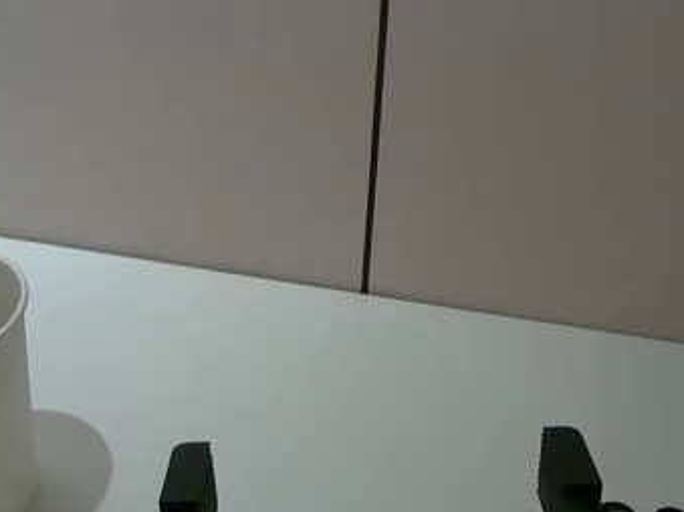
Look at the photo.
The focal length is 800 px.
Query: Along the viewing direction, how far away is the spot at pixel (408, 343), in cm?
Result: I'd estimate 51.9 cm.
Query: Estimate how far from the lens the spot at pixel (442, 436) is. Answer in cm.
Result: Somewhere near 45.6 cm.
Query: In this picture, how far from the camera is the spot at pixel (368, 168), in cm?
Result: It's 51.4 cm away.
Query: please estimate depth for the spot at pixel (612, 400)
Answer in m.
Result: It's 0.486 m away.
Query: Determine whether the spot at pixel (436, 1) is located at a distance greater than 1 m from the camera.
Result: Nope
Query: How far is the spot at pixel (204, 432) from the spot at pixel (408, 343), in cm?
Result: It's about 14.6 cm.
